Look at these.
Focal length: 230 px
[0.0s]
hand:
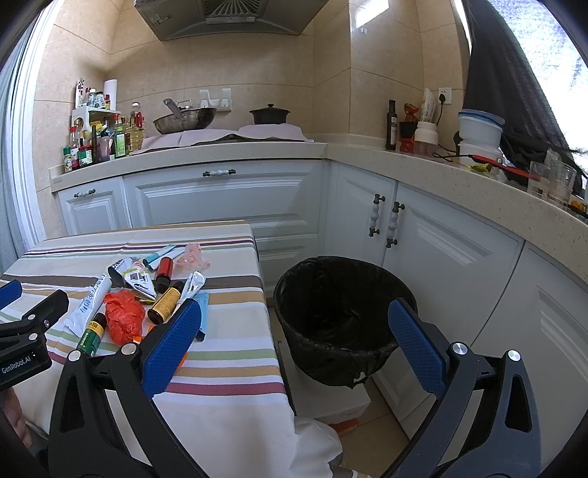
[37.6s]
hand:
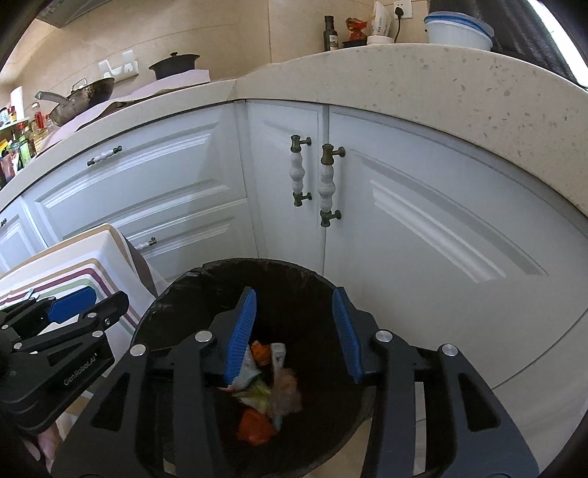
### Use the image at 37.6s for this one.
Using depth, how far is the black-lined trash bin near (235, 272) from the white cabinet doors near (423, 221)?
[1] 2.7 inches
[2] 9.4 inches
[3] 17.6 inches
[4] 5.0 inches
[2]

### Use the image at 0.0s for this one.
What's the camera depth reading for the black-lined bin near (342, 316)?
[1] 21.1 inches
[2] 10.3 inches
[1]

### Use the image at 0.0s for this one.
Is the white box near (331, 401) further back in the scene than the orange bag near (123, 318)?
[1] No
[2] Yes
[2]

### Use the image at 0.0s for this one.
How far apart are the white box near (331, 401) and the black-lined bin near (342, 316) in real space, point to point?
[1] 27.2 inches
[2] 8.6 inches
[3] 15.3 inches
[2]

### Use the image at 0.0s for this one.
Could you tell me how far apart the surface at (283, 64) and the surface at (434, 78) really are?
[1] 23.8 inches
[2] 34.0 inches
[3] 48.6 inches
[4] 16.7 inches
[2]

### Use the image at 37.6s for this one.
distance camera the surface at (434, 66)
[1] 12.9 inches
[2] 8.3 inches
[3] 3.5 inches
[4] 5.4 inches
[3]

